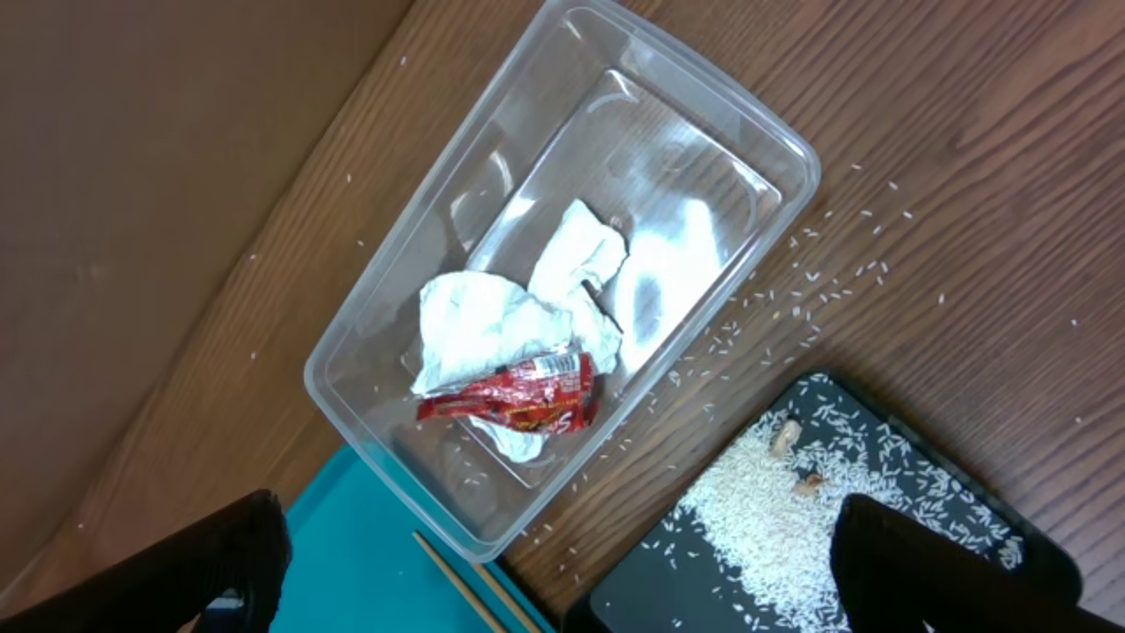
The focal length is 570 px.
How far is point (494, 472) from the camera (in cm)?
46.1
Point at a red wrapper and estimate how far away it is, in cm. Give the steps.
Location: (533, 396)
Edges: (450, 387), (588, 394)
Size in pixels = √((588 − 450)² + (394 − 387)²) = 138 px
Real size ≈ 10.4 cm
Depth = focal length × real size / size in pixels = 570 × 10.4 / 138 = 43.0 cm
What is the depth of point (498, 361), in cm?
42.6
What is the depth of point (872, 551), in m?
0.083
